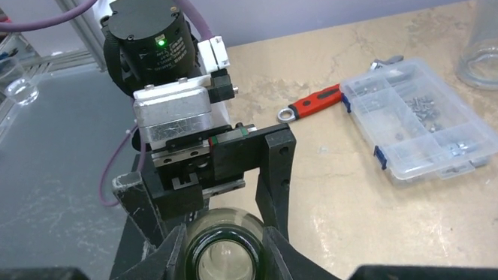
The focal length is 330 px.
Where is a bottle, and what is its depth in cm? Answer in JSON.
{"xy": [225, 275], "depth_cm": 11.5}
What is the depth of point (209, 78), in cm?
18.5
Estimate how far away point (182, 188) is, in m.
0.251
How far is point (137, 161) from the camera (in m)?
0.592
